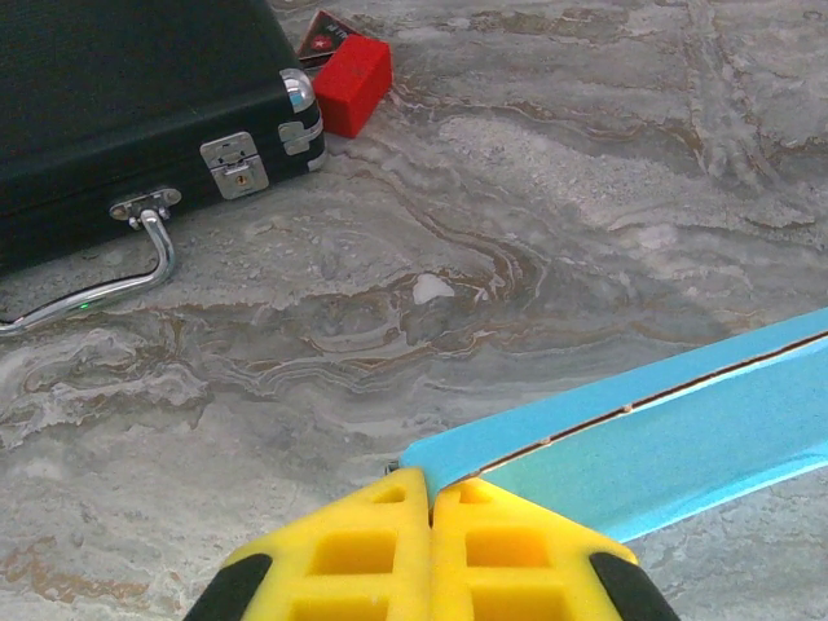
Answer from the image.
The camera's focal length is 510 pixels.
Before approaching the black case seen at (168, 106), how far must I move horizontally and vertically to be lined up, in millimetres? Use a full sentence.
The gripper is lined up with the black case seen at (168, 106) once it moves 128mm left and 56mm up.

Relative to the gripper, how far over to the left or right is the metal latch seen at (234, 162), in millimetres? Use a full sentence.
For the fingers to line up with the metal latch seen at (234, 162), the hand should shift 102mm left.

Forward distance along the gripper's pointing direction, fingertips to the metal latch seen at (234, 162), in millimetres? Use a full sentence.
The axial distance from the jaws to the metal latch seen at (234, 162) is 206mm.

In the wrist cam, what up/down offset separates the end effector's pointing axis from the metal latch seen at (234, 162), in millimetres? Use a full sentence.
Relative to where the jaws point in the wrist view, the metal latch seen at (234, 162) is 27mm up.

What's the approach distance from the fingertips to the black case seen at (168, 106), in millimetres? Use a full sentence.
Along the gripper's pointing direction, the black case seen at (168, 106) lies ahead of the fingertips by 198mm.

